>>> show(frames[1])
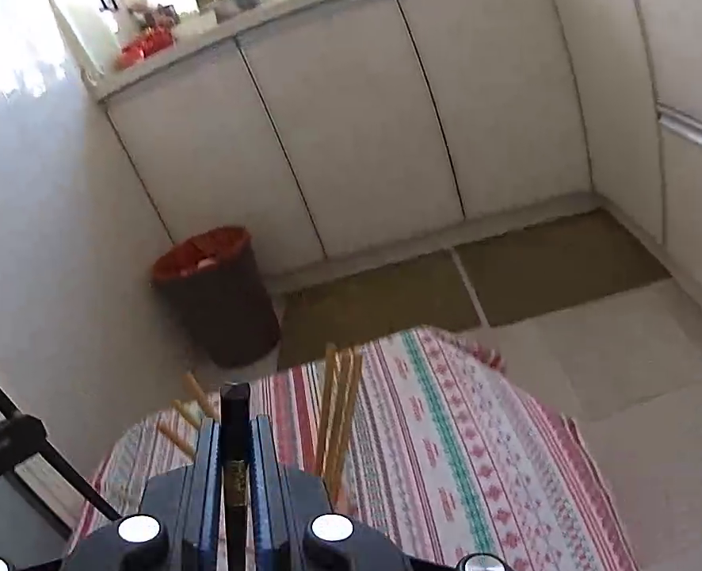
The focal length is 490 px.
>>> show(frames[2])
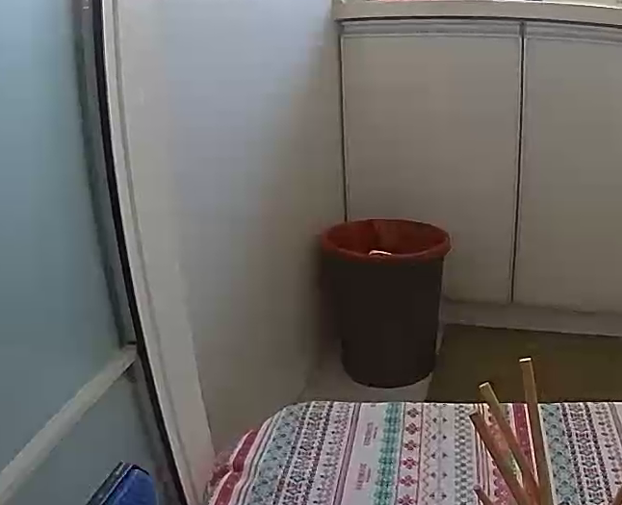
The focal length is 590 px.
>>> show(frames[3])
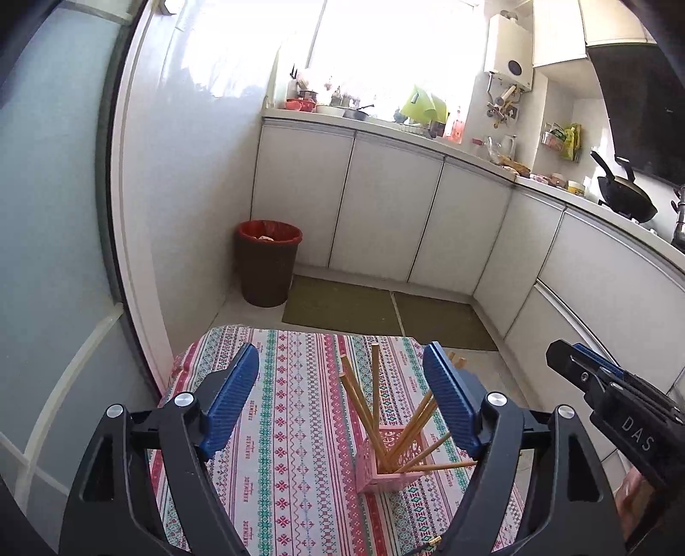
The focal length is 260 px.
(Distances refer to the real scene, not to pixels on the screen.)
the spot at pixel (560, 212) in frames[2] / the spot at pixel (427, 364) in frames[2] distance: 44.6cm
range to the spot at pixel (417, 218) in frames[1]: 131.9cm
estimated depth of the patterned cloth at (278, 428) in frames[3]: 36.3cm
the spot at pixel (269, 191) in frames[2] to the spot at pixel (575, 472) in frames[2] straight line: 65.7cm
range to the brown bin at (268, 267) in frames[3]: 96.3cm
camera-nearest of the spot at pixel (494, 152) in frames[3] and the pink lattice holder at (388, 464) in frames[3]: the pink lattice holder at (388, 464) in frames[3]
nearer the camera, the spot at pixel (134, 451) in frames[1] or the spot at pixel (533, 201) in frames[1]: the spot at pixel (134, 451) in frames[1]
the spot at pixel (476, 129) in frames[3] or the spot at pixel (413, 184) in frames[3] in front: the spot at pixel (413, 184) in frames[3]
